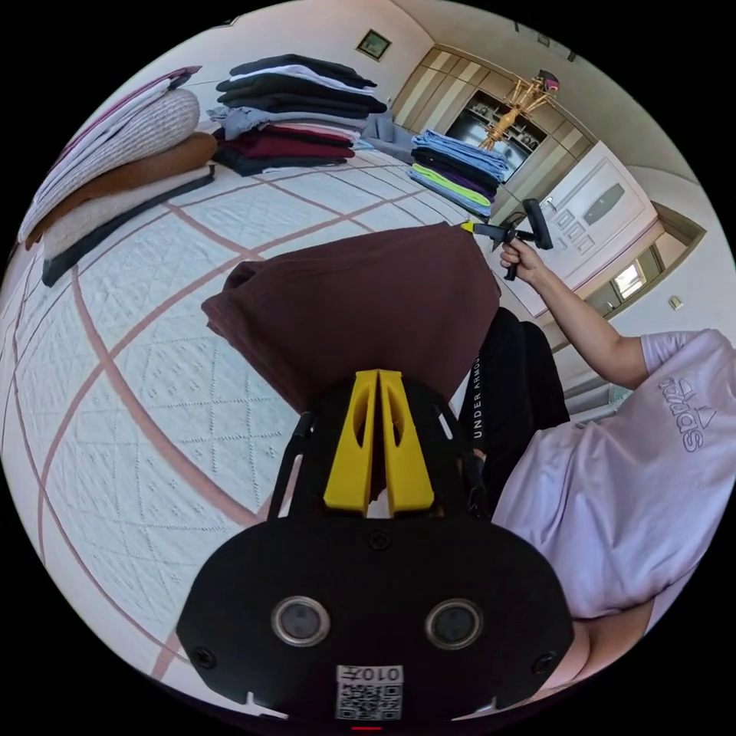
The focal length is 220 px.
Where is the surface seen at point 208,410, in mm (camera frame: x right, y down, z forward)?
(-129, 27, 143)

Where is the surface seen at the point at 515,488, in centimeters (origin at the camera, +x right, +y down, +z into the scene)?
(23.6, 18.1, 27.2)

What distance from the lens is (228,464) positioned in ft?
0.437

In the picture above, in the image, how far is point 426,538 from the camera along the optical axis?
0.046m

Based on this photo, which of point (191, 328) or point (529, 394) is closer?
point (191, 328)

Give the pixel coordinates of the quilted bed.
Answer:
(153, 382)

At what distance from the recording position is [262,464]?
0.473 feet

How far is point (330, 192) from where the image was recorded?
0.367 metres

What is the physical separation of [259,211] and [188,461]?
1.215 ft

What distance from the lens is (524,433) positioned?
34.4cm

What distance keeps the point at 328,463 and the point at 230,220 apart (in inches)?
14.67

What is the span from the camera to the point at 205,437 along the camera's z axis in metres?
0.134

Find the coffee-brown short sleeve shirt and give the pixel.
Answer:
(361, 307)

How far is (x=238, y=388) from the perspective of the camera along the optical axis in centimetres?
16.0

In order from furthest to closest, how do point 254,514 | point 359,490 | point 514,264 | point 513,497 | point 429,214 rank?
point 429,214 → point 514,264 → point 513,497 → point 254,514 → point 359,490

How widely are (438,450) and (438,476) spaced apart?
0.011 meters

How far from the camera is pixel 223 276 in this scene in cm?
19.7

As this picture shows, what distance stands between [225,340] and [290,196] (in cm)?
34.5

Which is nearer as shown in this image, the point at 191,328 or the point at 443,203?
the point at 191,328
